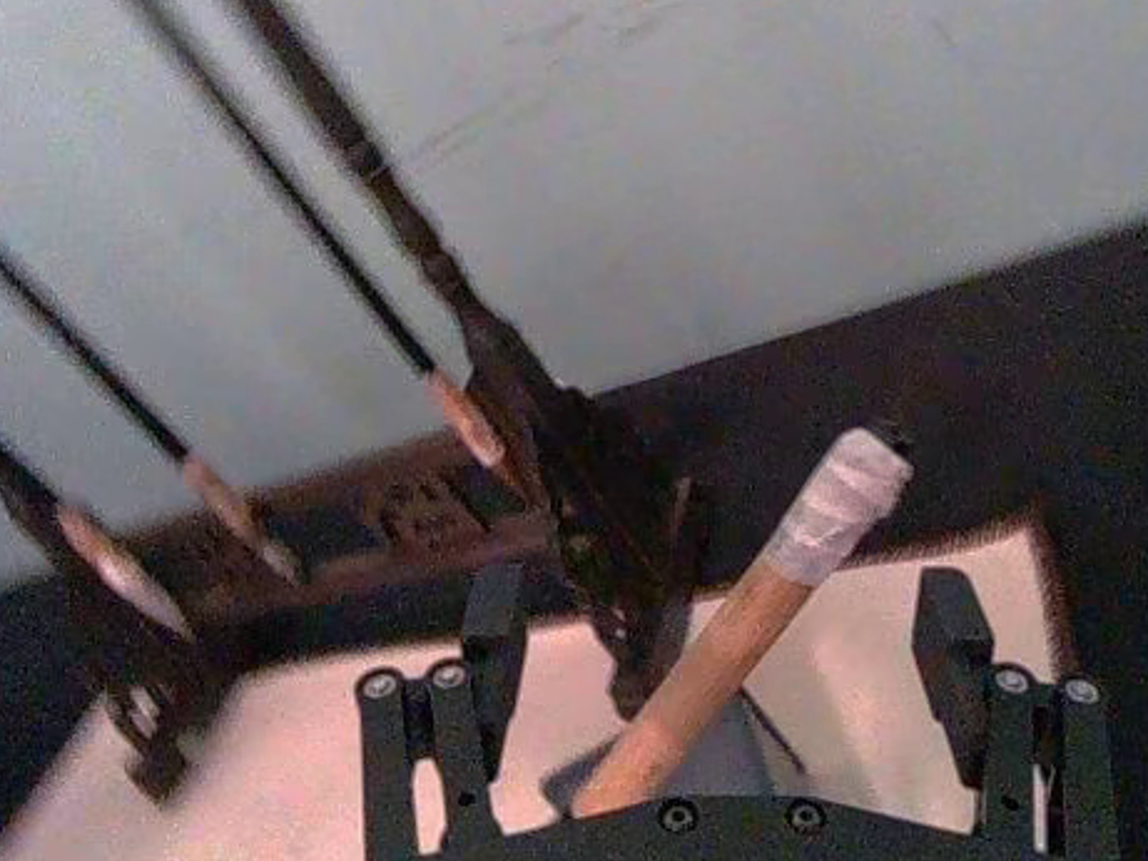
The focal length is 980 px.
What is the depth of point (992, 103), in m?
0.402
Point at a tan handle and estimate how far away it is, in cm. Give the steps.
Position in the image: (469, 424)
Endpoints: (429, 373), (499, 461)
Size in pixels = √((499 - 429)² + (461 - 373)²) = 112 px
Physical size ≈ 3.7 cm
Distance from the camera = focal length · physical size / size in pixels = 980 · 3.7 / 112 = 32.4 cm
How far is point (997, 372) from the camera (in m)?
0.383
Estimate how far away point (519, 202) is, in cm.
47.2
